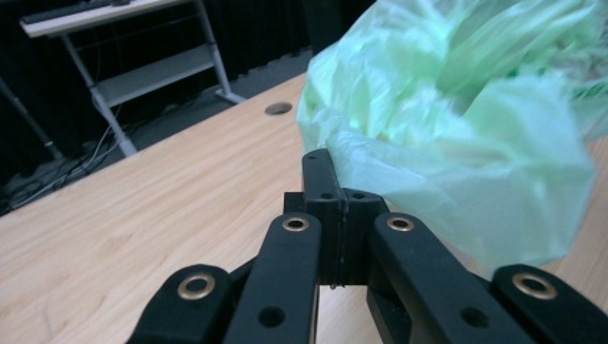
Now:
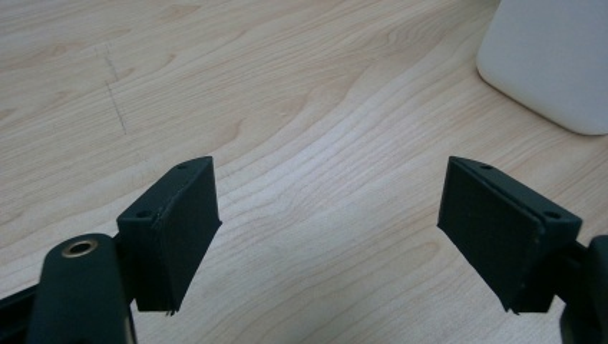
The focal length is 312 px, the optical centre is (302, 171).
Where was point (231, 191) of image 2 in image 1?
out of view
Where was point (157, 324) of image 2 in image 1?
out of view
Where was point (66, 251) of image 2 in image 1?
on the gripper
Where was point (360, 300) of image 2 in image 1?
out of view
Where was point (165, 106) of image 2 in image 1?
out of view
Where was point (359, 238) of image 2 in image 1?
out of view
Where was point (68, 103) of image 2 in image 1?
out of view
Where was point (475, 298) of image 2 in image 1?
out of view
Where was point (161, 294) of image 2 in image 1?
on the gripper
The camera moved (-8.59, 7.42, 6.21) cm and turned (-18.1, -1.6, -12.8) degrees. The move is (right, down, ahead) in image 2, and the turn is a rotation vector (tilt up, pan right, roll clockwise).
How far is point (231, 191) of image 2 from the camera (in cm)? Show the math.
Match in image 1: out of view, so can't triangulate
Estimated depth ≈ 17.8 cm
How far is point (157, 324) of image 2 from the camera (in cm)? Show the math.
Match in image 1: out of view, so can't triangulate
Estimated depth ≈ 13.9 cm
